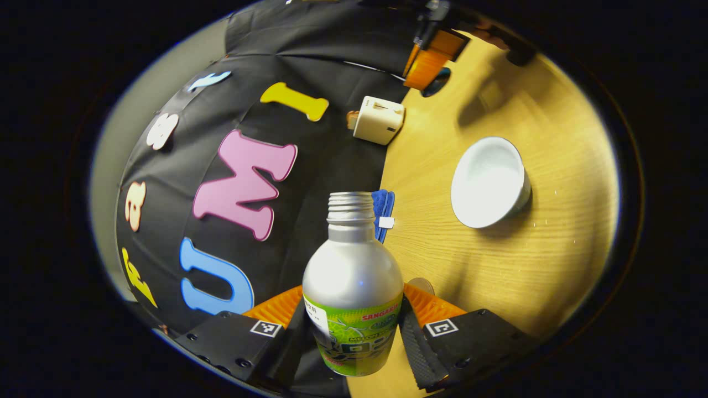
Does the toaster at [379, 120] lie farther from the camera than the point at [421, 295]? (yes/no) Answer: yes
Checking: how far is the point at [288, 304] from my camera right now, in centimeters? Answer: 9.1 centimeters
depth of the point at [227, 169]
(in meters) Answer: 0.483 meters
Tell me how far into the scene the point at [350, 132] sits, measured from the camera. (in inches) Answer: 26.8 inches
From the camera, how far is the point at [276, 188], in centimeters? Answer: 53.4 centimeters
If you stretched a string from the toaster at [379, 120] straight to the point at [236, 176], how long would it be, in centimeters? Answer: 53.7 centimeters
